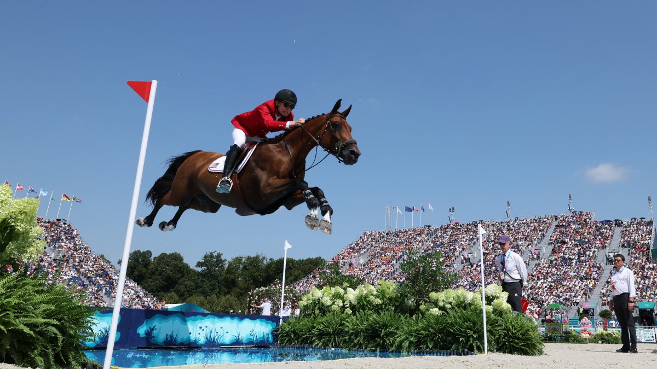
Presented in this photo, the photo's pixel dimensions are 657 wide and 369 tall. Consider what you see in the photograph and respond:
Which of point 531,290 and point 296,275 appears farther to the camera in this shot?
point 296,275

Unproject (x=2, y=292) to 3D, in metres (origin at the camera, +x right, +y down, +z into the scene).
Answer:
(-2.81, 0.93, 3.95)

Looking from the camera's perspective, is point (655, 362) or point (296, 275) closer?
point (655, 362)

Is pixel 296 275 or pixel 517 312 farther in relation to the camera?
pixel 296 275

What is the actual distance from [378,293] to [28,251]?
6.82 metres

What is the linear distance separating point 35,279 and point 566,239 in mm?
37935

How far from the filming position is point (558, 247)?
34.5 m

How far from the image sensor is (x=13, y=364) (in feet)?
13.1

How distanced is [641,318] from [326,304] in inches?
728

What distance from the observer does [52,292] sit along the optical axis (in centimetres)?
445

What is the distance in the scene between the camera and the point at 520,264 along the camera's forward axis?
7.61 m

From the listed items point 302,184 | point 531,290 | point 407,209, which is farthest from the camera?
point 407,209

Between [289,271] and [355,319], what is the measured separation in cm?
4348

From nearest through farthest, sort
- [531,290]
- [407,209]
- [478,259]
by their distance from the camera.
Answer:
[531,290], [478,259], [407,209]

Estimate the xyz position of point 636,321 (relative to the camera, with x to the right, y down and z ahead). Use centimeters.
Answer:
(1348, 599, 2011)

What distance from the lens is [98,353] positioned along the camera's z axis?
7105 mm

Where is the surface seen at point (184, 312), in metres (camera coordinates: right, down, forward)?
(-2.87, 2.56, 9.15)

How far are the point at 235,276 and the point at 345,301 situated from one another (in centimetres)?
3982

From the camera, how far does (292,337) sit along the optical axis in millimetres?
10242

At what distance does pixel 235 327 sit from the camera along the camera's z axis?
10023 millimetres

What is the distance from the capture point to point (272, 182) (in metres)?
5.28

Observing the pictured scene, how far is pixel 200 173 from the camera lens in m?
6.06

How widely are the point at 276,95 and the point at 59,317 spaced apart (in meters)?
3.35
